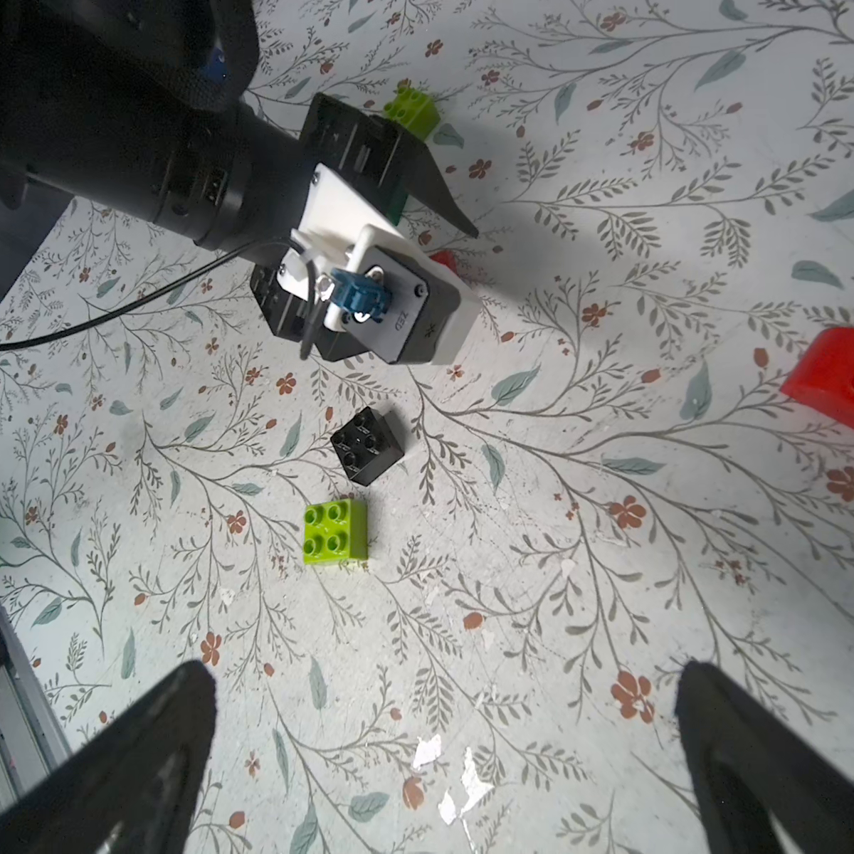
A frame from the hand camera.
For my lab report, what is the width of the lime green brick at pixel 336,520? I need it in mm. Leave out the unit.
37
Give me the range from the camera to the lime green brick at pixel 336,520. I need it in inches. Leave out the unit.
10.8
